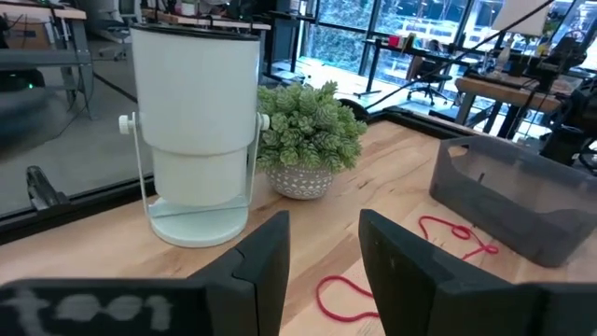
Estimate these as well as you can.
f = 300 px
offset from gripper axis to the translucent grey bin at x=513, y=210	24 cm right, then 11 cm down
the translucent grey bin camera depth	35 cm
